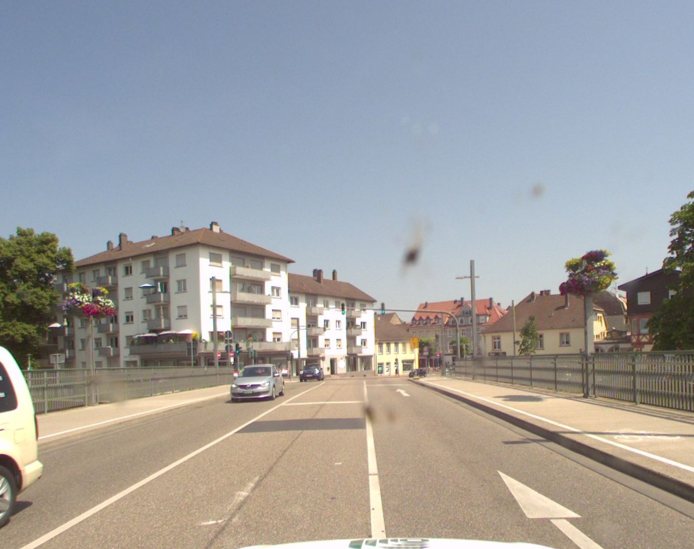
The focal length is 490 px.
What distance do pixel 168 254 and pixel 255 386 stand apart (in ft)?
138

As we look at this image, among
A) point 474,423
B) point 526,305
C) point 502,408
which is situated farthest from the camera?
point 526,305

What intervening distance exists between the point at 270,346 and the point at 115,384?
133 feet

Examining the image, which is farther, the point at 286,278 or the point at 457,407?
the point at 286,278

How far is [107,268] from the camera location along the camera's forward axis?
209 ft

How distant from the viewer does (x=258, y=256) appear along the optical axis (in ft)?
202

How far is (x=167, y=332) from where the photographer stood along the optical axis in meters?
54.8

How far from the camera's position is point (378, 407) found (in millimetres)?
14781

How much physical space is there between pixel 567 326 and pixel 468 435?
61.2 metres

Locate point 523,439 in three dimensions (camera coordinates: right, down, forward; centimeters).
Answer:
(322, 294, 842)

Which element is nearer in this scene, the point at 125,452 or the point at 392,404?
the point at 125,452

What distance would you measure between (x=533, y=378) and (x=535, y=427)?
992cm

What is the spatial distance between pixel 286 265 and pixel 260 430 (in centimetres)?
5540

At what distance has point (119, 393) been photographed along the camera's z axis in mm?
19288

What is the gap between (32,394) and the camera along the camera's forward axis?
542 centimetres

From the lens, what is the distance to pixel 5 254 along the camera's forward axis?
5669cm

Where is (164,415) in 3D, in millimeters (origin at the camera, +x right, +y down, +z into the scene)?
(-5567, 4318, 15103)

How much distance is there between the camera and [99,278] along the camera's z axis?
62.5m

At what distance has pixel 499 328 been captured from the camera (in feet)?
232

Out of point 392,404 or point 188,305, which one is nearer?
point 392,404

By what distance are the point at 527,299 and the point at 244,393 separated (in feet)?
205

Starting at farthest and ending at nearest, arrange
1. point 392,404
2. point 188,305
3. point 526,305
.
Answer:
point 526,305 → point 188,305 → point 392,404

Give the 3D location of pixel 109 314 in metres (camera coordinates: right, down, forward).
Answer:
(-8.34, 1.49, 18.09)
